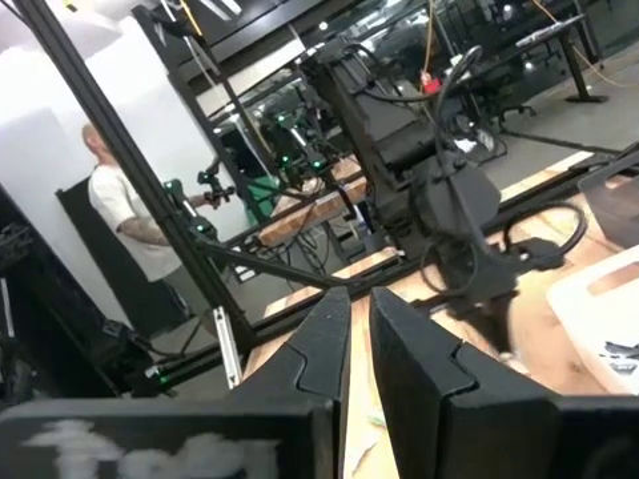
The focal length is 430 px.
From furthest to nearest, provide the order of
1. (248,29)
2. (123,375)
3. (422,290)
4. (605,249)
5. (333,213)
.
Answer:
(248,29) → (333,213) → (123,375) → (422,290) → (605,249)

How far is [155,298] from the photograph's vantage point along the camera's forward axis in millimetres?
3985

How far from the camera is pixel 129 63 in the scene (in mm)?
2824

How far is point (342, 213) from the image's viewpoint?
1.827m

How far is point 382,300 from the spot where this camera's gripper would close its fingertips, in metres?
0.011

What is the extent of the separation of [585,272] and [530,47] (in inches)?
176.97

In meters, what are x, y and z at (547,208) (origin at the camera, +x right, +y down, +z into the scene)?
(0.390, -0.053, 0.732)

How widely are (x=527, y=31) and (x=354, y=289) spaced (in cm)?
432.9

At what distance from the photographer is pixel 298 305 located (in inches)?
34.34

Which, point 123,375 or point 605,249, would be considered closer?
point 605,249

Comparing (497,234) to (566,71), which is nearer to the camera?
(497,234)

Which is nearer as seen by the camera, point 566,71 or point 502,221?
point 502,221

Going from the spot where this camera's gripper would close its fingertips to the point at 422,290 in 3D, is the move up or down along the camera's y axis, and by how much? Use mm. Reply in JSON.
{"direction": "down", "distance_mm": 65}

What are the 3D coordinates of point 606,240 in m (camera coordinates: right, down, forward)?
(0.381, 0.001, 0.567)

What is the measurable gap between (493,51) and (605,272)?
438.0 centimetres

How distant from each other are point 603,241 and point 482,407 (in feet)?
2.049

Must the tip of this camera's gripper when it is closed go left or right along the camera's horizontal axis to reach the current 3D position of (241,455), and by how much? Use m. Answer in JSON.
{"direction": "left", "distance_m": 0.019}

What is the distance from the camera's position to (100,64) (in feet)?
9.232

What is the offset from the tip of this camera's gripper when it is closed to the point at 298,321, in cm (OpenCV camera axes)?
(-5.2, 13.8, 72.4)

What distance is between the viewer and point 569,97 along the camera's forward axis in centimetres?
425.1

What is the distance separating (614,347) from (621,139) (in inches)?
125.12

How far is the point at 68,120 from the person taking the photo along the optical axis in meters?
3.326

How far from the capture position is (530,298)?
540mm

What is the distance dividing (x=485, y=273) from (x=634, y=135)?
10.536ft

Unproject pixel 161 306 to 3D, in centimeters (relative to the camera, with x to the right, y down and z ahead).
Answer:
(-144.8, 61.7, 401.4)

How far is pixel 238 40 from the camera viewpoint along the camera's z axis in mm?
3846

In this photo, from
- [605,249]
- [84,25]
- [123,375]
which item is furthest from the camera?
[84,25]
